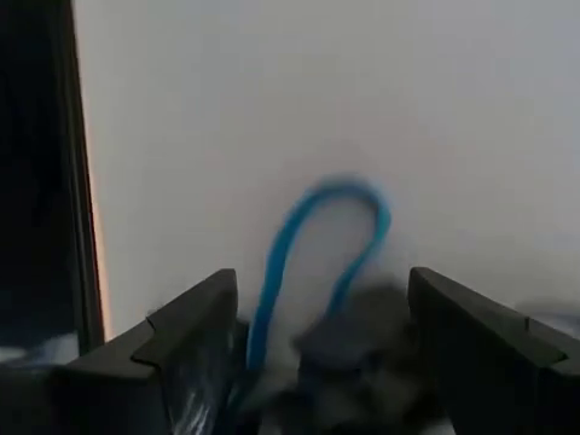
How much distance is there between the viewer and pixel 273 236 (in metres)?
0.180

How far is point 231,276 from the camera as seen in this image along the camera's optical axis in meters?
0.100

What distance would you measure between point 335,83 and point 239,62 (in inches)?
2.08

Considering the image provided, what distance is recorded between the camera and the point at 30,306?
0.827 feet

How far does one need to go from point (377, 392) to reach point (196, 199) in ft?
0.398

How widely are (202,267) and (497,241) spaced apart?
13.1 cm

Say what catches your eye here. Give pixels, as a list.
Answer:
- blue band (318, 247)

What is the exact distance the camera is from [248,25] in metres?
0.195

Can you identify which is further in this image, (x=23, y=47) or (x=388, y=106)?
(x=23, y=47)

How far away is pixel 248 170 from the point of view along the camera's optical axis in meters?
0.188

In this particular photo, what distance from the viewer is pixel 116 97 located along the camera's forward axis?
22.8cm

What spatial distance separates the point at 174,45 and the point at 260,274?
0.134m

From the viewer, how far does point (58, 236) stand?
0.246 meters

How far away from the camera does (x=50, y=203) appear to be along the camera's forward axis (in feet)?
0.821

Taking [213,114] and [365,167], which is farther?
[213,114]

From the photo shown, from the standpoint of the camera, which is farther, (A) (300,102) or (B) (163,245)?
(B) (163,245)

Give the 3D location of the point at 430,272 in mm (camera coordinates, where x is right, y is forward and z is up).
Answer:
(37, 102, -14)

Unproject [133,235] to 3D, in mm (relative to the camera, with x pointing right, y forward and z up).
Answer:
(-86, 215, -10)
